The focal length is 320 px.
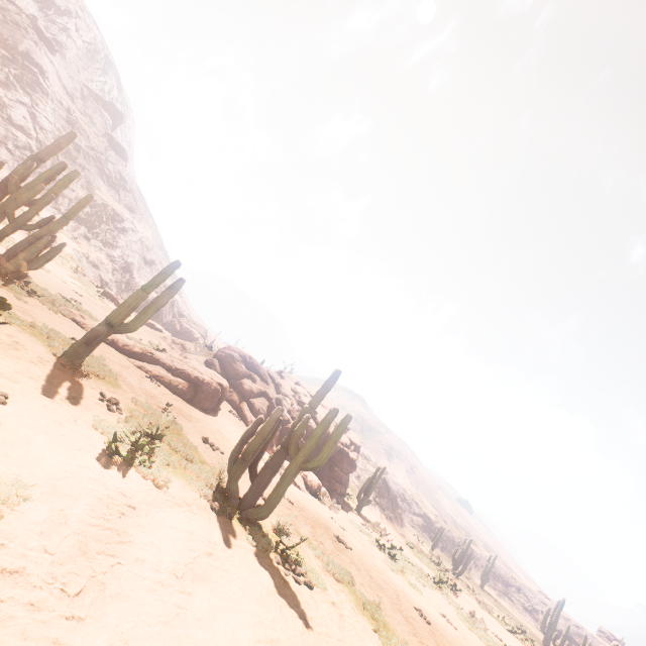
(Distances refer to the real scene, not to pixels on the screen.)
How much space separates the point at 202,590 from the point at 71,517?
177 centimetres

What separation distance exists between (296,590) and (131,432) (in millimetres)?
4373

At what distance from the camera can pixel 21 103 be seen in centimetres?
3553

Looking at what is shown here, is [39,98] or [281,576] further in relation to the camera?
[39,98]

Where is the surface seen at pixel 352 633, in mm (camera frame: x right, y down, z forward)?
(526, 5480, 5703)

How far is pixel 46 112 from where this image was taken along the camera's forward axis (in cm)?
3841

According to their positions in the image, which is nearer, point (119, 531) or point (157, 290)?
point (119, 531)

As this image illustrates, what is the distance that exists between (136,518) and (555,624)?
4783 cm

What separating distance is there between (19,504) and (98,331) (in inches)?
202

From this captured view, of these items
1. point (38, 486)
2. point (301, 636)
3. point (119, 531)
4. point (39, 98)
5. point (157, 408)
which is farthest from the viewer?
point (39, 98)

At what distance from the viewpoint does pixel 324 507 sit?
14695 mm

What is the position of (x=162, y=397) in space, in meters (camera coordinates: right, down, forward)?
(-5.66, 2.61, 11.35)

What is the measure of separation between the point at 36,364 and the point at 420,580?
55.6 feet

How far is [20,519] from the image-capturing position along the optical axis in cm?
304

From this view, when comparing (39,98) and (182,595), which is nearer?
(182,595)

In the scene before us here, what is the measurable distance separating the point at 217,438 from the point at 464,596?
22929mm

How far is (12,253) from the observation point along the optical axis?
34.3ft

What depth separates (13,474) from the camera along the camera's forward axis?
3.47m

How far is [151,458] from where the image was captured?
5.80 meters

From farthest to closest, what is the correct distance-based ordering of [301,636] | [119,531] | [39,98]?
[39,98]
[301,636]
[119,531]

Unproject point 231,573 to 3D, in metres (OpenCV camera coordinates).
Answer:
(-1.33, 3.65, 4.70)

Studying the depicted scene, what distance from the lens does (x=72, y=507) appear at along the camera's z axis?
3.66m

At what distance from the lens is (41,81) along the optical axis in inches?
1559
